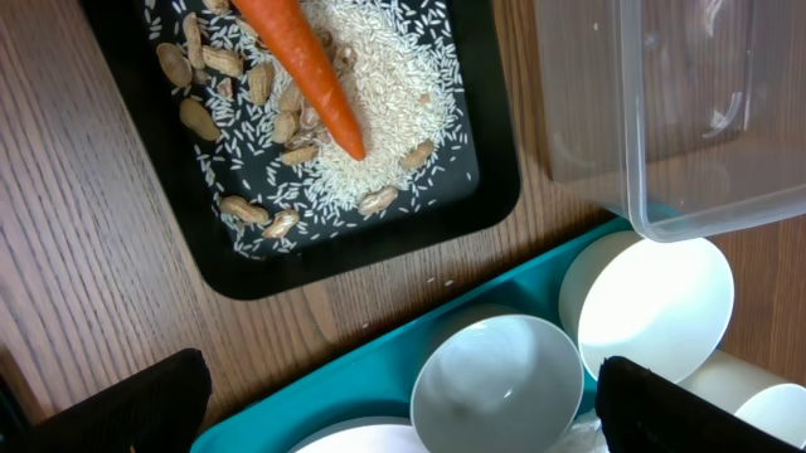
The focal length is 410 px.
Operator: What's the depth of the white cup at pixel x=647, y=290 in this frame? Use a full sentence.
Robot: From the viewpoint of this photo, the white cup at pixel x=647, y=290 is 31.8cm away.
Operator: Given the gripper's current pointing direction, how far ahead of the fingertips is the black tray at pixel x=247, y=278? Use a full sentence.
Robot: Moving straight along its axis, the tool tip reaches the level of the black tray at pixel x=247, y=278 after 13.5cm.
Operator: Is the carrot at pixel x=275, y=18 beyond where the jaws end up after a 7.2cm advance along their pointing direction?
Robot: yes
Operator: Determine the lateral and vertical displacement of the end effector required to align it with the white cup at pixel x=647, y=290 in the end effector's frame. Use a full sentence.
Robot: To center the white cup at pixel x=647, y=290 on the tool axis, the gripper moves 19.1cm right and 11.2cm down.
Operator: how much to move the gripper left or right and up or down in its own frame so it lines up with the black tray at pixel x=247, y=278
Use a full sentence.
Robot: Aligning the claw with the black tray at pixel x=247, y=278 in the gripper's frame takes 9.3cm left and 6.3cm down.
